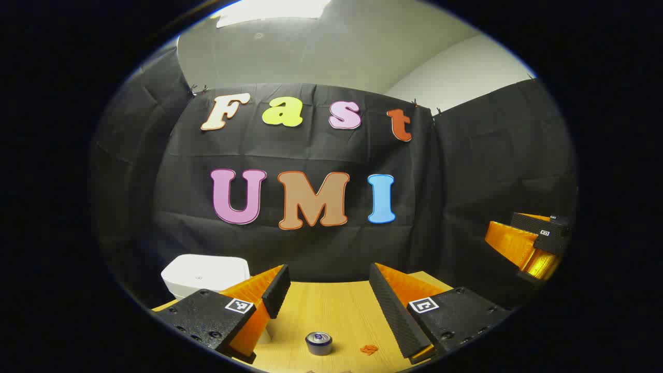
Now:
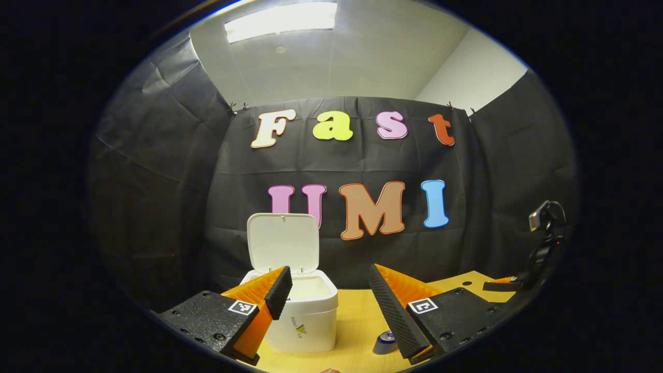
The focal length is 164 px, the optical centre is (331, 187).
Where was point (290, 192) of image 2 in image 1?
[231, 177]
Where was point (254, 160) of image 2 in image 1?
[201, 143]
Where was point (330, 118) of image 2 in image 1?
[282, 103]
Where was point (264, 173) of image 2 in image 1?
[209, 156]
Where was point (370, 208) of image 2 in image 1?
[310, 198]
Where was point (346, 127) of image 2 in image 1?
[297, 113]
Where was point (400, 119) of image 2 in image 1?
[355, 110]
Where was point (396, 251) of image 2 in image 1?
[337, 245]
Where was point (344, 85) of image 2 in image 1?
[313, 74]
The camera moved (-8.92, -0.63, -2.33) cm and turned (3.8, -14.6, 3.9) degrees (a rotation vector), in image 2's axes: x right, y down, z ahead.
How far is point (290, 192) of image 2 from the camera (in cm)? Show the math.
In image 1: (231, 177)
Lens distortion: too large to triangulate
Depth by eye ≈ 79.6 cm
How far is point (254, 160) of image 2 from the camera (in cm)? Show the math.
In image 1: (201, 143)
Lens distortion: too large to triangulate
Depth by eye ≈ 85.0 cm
